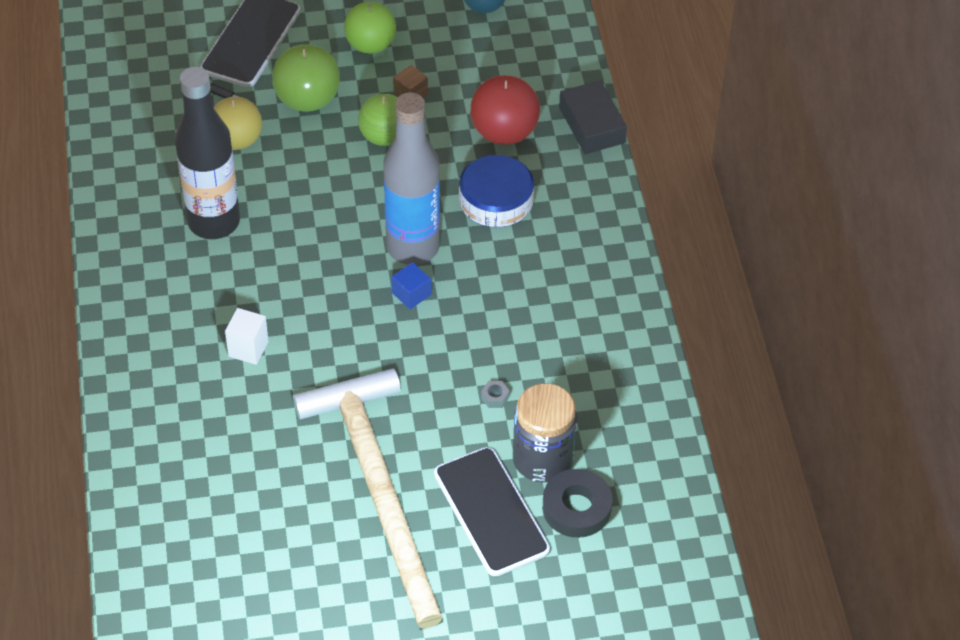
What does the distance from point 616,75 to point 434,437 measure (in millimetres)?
1648

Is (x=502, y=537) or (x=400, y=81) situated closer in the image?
(x=502, y=537)

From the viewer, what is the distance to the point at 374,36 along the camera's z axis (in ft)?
8.326

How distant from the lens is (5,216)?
3556 mm

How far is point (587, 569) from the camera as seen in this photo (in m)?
2.149

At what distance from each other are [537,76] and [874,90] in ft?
1.451

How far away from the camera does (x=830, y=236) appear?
2.960 meters

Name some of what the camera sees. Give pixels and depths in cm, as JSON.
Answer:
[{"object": "cube", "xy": [410, 82], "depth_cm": 251.0}, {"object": "can", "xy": [496, 191], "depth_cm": 240.2}]

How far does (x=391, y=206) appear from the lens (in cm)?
231.6

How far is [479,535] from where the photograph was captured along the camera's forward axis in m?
2.161

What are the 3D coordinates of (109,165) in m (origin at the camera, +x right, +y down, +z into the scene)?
(-0.427, -0.178, 2.465)

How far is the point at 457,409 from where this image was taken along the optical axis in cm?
226.5

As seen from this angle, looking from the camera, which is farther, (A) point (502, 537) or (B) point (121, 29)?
(B) point (121, 29)

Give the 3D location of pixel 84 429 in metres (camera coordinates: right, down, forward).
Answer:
(-0.415, 0.115, 2.243)

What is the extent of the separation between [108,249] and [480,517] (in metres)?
0.545

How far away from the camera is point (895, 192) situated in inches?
104.03

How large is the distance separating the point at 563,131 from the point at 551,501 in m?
0.524

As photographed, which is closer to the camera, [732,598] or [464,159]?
[732,598]
